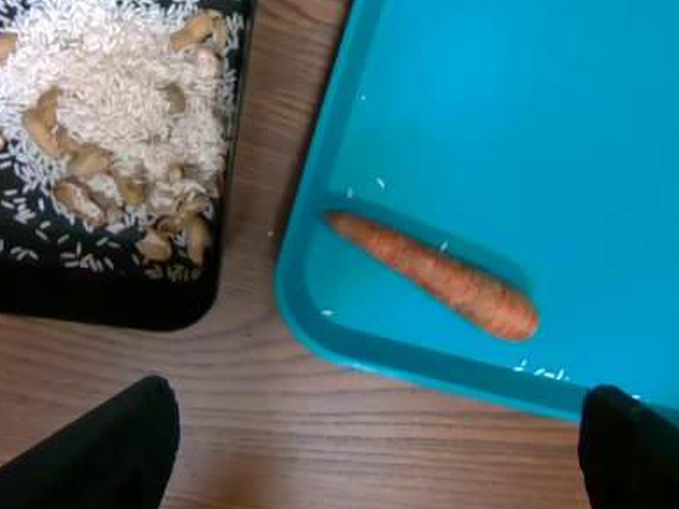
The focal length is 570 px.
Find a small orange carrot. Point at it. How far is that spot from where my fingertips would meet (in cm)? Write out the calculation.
Where the fingertips would meet: at (375, 408), depth ≈ 9.5 cm
Small orange carrot: at (431, 278), depth ≈ 28.4 cm
Ahead = object depth - fingertip depth = 28.4 - 9.5 = 18.9 cm
Right of the fingertips ≈ 2.6 cm
Down from the fingertips ≈ 0.2 cm
Straight-line distance = √(ahead² + right² + down²) = √(18.9² + 2.6² + 0.2²) = 19.1 cm
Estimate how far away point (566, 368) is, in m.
0.325
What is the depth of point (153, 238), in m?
0.281
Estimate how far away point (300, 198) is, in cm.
27.6
